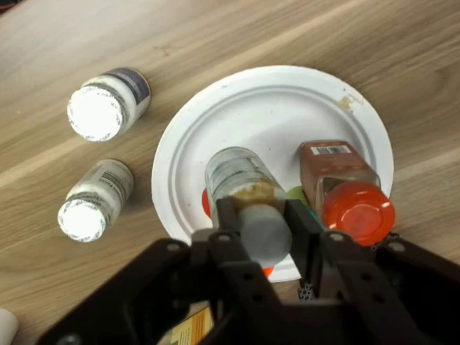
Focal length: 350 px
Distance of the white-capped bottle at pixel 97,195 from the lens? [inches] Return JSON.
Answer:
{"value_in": 11.3}
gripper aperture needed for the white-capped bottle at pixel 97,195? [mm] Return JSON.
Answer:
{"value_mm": 44}
